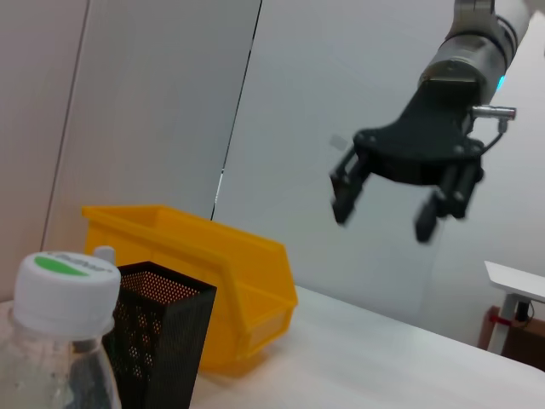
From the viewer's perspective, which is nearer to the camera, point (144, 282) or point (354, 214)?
point (144, 282)

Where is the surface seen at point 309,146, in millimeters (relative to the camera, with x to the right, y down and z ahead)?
(73, -105, 893)

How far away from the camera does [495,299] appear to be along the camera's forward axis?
2598 mm

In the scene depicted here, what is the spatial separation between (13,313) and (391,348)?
24.21 inches

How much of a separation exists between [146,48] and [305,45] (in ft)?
1.053

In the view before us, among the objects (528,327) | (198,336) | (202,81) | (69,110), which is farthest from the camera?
(528,327)

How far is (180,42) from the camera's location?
71.5 centimetres

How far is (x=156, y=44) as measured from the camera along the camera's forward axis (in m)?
0.671

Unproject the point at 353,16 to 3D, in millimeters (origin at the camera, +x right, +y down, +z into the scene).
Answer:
(141, -310, 850)

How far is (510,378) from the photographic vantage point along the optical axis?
70.1 centimetres

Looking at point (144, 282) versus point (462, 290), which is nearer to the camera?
point (144, 282)

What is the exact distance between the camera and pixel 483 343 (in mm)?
2579

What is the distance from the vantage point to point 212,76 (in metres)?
0.817

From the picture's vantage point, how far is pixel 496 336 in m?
2.126

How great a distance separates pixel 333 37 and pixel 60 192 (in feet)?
1.673

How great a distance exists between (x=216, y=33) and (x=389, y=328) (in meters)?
0.521

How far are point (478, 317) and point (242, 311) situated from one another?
8.070ft

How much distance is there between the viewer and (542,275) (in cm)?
251.9

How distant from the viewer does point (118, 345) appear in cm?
37.0

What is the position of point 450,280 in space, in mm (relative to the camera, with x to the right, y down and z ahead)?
(938, 377, 2663)

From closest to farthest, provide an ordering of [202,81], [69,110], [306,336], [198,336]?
[198,336] → [69,110] → [306,336] → [202,81]

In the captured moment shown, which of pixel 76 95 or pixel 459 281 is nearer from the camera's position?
pixel 76 95

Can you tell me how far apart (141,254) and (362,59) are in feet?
1.707
